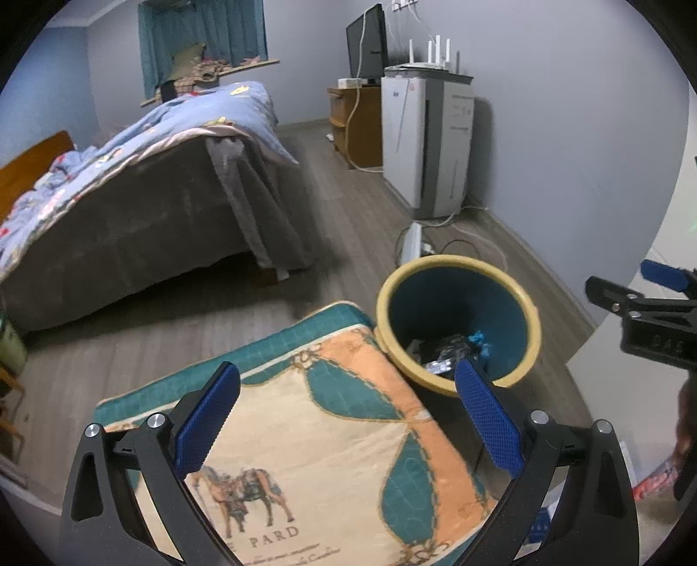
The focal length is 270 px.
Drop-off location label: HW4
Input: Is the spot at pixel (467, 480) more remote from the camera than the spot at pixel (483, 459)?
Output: no
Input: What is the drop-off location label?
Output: HW4
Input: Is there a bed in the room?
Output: Yes, there is a bed on the left side of the room.
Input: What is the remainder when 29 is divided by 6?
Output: The remainder is 5.
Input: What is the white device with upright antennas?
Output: It is a Wi-Fi router.
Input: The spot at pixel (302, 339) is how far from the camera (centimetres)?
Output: That's 37.1 cm.
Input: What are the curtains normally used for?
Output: Blocking light and giving privacy
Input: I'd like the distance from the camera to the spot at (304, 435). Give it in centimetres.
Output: That's 28.5 cm.
